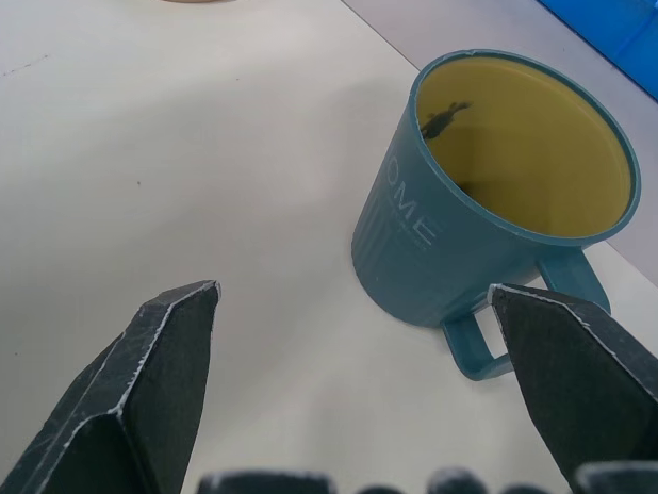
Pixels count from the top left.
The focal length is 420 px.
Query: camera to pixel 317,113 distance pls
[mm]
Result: 247mm
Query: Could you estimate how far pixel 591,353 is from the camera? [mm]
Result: 68mm
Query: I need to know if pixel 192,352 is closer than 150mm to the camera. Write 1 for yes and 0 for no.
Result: 1
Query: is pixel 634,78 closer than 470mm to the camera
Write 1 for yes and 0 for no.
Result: 1
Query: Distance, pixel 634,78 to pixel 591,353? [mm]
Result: 355mm
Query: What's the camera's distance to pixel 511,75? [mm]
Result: 160mm
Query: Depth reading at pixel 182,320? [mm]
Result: 76mm
